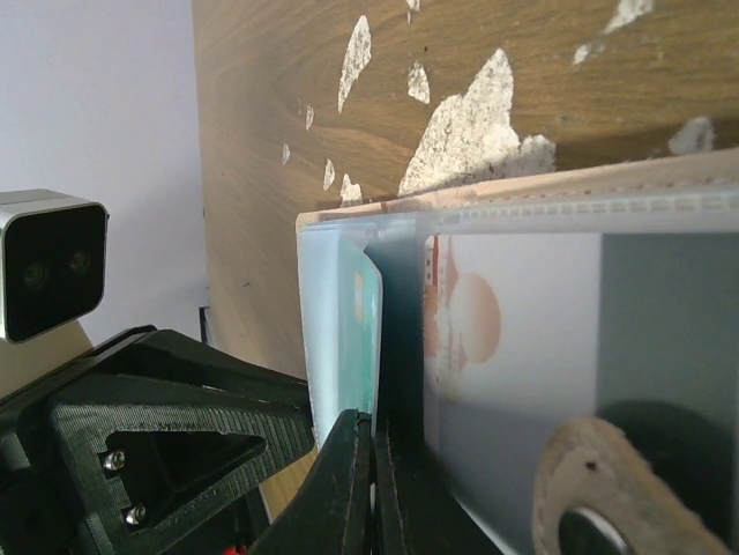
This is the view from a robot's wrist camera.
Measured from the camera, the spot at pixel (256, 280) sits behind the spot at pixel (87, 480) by 128 millimeters.
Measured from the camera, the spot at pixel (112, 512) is 144 millimeters away.
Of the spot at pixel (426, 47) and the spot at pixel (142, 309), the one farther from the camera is the spot at pixel (142, 309).
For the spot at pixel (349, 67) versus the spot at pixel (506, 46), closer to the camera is the spot at pixel (506, 46).
